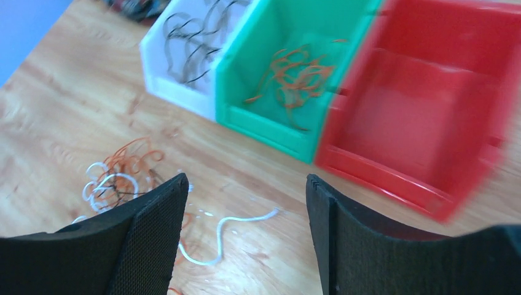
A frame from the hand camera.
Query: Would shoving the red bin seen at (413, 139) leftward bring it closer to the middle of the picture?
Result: yes
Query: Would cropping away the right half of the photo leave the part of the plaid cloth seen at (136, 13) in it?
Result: yes
